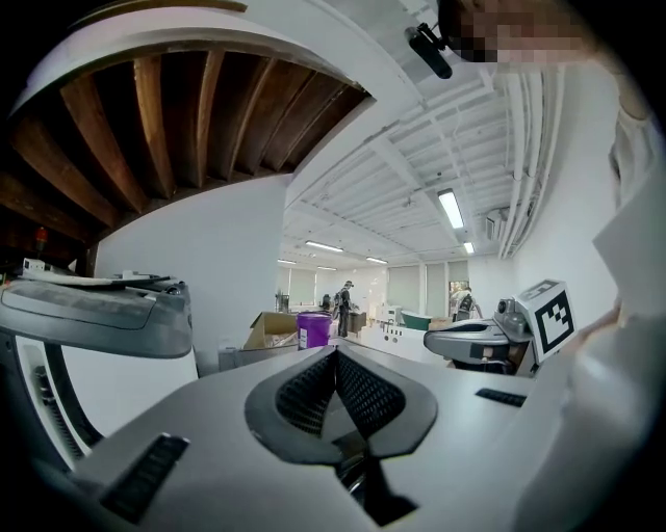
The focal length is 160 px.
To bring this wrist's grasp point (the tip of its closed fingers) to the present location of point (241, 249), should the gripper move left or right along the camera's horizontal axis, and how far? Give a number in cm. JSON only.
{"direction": "left", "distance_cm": 89.3}

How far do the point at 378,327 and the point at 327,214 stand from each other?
2.702 meters

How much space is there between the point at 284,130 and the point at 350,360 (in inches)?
62.98

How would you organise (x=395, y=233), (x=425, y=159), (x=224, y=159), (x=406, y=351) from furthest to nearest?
(x=395, y=233) > (x=406, y=351) > (x=425, y=159) > (x=224, y=159)

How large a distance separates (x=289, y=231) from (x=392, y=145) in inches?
123.47

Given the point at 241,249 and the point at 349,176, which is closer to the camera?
the point at 241,249

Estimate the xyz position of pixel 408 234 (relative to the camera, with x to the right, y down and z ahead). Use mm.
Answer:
(1891, -812, 3675)

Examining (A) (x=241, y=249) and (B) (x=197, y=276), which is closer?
(B) (x=197, y=276)

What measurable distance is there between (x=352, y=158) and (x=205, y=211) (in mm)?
1454

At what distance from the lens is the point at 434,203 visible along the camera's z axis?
2.075 metres

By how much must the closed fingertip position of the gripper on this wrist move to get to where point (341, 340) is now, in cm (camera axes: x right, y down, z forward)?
(4.4, 37.6, 75.2)

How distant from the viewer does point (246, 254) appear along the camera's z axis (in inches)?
56.38

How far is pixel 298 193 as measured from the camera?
1990 millimetres

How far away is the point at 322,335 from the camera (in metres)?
0.644

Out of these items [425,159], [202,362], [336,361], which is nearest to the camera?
[336,361]

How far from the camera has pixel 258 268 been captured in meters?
1.524

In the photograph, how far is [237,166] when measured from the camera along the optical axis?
4.104 feet

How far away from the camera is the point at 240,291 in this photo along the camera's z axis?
4.575 ft

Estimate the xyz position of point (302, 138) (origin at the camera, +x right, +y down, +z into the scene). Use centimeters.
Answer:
(-30.4, -127.7, 129.4)

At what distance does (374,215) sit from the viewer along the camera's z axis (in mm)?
2956

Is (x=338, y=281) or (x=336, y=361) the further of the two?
(x=338, y=281)

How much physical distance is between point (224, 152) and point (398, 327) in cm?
372.6

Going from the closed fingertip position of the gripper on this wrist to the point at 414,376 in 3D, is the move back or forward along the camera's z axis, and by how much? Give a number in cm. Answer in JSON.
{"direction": "back", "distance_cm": 5.1}

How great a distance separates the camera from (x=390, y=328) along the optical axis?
3123 millimetres

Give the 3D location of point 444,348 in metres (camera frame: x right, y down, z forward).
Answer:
(0.137, 0.101, 0.156)

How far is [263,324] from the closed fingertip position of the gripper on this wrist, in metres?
1.045

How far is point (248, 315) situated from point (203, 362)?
2.171ft
